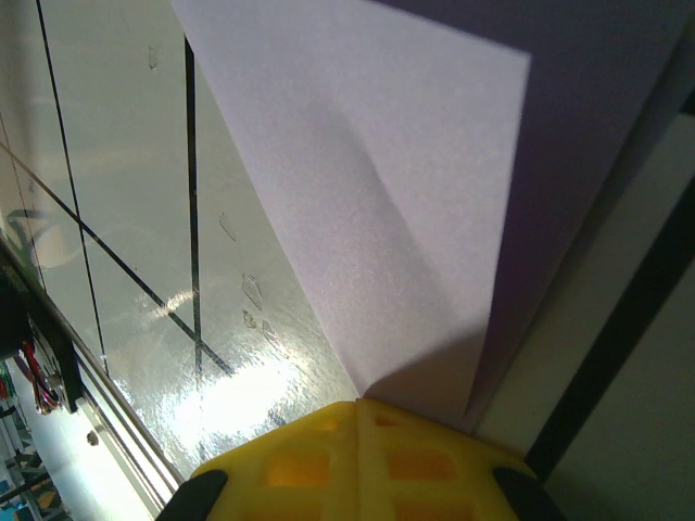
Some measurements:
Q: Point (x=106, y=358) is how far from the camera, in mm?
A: 236 mm
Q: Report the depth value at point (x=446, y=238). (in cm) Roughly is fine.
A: 7 cm
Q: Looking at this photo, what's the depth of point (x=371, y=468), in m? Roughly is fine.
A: 0.06 m
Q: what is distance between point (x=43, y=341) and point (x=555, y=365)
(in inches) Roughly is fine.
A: 14 in
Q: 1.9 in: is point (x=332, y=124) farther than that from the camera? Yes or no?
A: yes
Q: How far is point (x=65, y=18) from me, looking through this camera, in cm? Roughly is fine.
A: 14 cm
